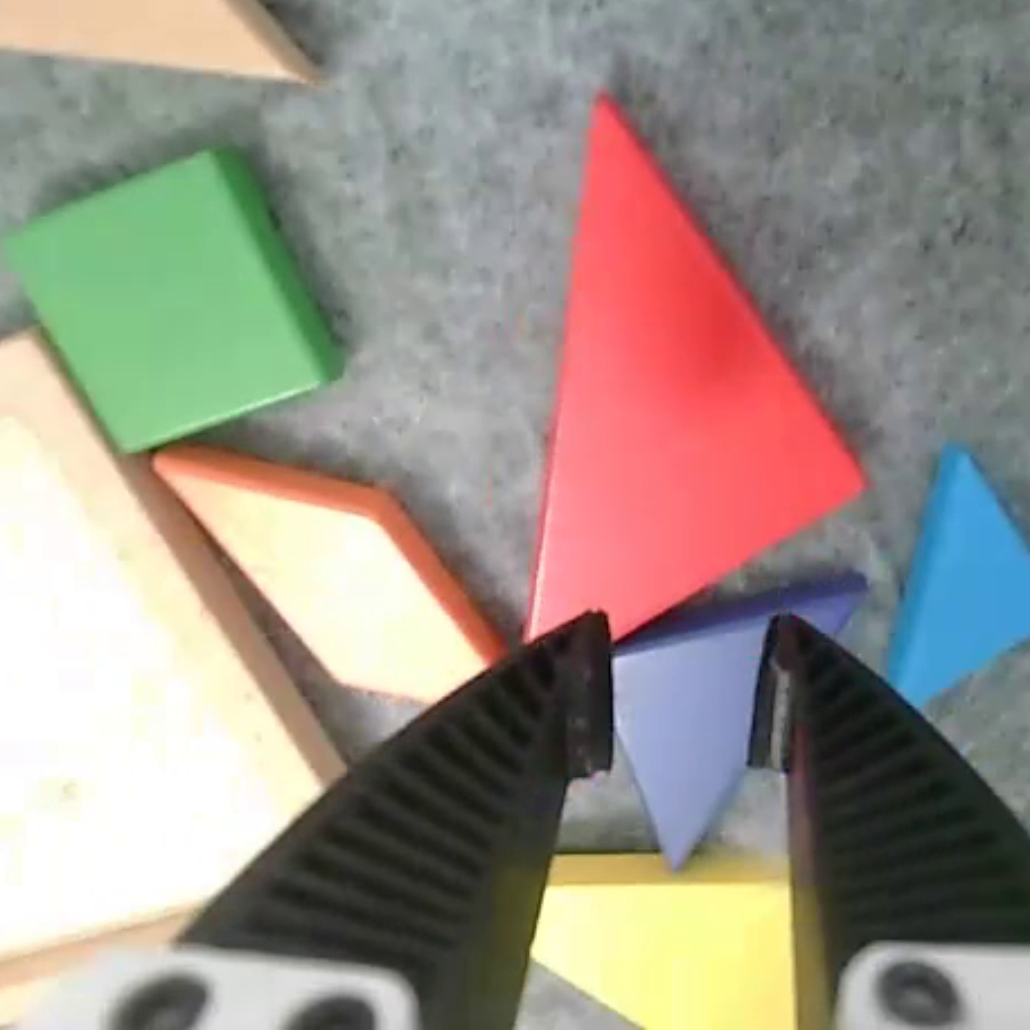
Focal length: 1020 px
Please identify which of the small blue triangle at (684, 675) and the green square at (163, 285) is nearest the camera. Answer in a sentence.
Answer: The green square is closest.
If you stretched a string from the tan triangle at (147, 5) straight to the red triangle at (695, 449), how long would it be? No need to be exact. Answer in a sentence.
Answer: The distance is about 4 in.
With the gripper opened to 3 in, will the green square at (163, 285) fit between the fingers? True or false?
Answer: true
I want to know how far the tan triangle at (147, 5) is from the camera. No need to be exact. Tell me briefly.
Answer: 5 in.
